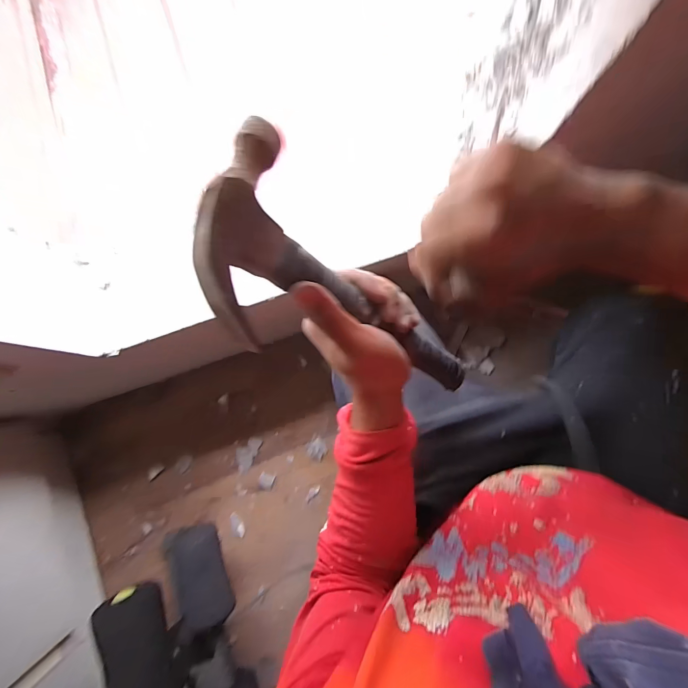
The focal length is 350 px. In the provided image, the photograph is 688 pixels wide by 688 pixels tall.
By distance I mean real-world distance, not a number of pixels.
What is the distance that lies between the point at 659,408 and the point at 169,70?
174.0 cm

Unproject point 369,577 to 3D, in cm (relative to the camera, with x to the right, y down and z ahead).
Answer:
(2.5, 22.4, 33.5)

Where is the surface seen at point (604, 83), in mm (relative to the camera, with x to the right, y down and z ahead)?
(680, -679, 909)

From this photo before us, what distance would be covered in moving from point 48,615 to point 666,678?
0.794 metres

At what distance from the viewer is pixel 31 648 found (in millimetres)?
536

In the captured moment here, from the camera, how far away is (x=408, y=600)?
0.927 feet

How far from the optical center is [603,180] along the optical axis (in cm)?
21.5

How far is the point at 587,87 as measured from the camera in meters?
0.276

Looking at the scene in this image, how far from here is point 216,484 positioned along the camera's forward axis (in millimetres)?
784

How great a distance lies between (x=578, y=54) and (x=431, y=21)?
1.216m

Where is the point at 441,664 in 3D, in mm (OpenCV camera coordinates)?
(62, 204, 222)

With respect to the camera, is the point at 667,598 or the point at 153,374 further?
the point at 153,374

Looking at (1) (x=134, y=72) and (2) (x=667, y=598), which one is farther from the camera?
(1) (x=134, y=72)

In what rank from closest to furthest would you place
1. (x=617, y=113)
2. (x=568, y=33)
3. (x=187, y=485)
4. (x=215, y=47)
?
(x=568, y=33)
(x=187, y=485)
(x=617, y=113)
(x=215, y=47)

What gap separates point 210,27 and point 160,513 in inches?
66.71

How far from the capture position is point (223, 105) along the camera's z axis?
1085mm

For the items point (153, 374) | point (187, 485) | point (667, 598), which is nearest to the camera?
point (667, 598)

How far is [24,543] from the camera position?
0.527 m

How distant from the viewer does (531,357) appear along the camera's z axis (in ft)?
2.454

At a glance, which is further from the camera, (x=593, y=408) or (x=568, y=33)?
(x=593, y=408)

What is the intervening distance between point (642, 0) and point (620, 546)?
372 millimetres

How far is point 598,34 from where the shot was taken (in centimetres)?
25.7

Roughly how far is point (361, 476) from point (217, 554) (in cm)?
44.6
